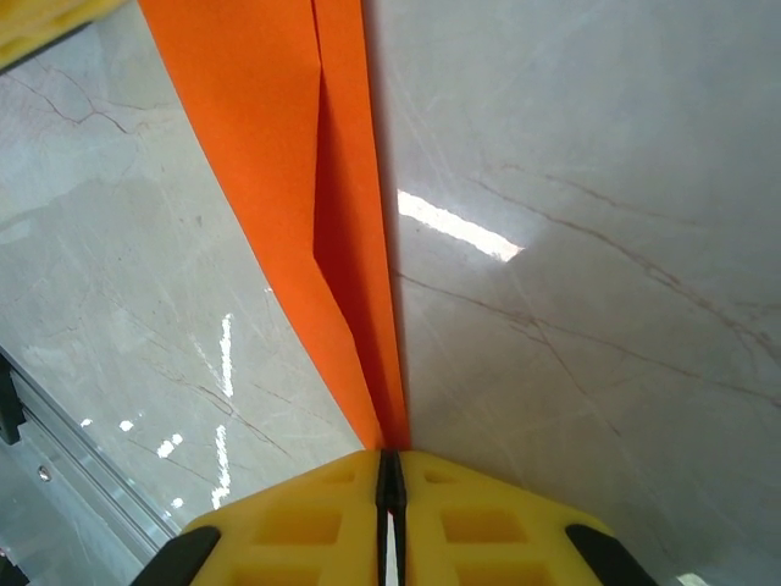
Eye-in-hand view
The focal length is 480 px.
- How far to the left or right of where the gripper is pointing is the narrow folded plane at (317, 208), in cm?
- 1.2 cm left
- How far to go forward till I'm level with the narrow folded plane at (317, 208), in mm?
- 7 mm
